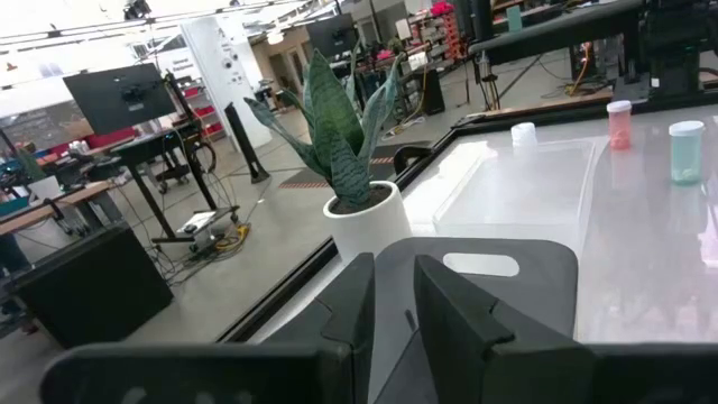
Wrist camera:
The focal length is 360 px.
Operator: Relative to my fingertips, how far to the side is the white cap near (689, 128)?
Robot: Probably 27.5 cm to the right.
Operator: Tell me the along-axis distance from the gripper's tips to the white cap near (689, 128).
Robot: I'd say 22.3 cm.
